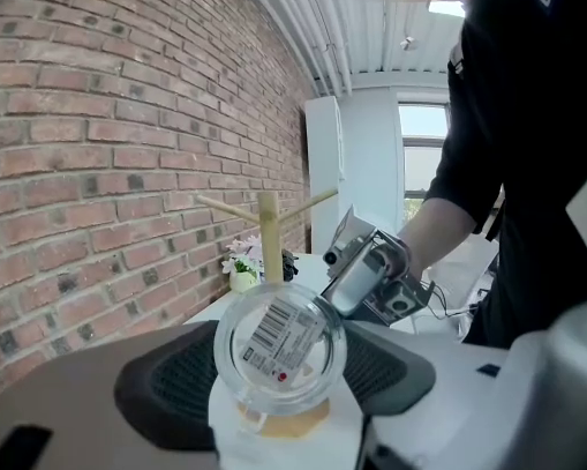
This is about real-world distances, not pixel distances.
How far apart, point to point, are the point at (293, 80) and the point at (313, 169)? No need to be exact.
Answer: 83 cm
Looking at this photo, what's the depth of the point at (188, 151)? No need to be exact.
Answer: 45 cm
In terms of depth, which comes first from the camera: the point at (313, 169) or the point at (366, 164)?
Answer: the point at (313, 169)
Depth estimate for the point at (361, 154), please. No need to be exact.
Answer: 237 cm
